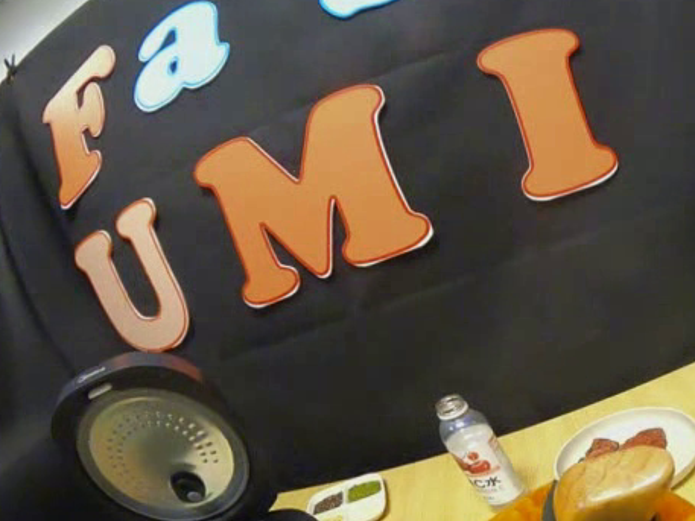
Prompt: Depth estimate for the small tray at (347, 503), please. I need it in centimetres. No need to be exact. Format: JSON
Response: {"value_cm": 75}

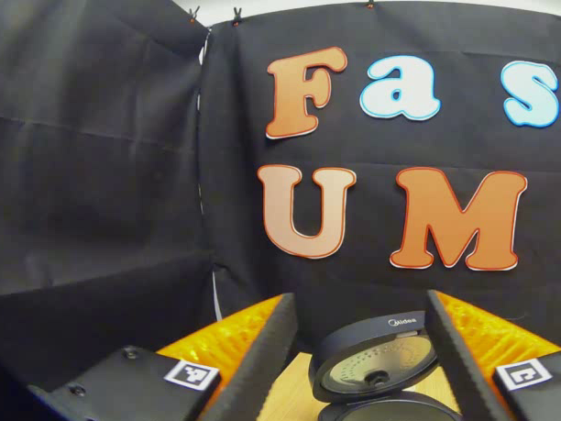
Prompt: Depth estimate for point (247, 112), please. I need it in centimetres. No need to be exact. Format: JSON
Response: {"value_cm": 93}

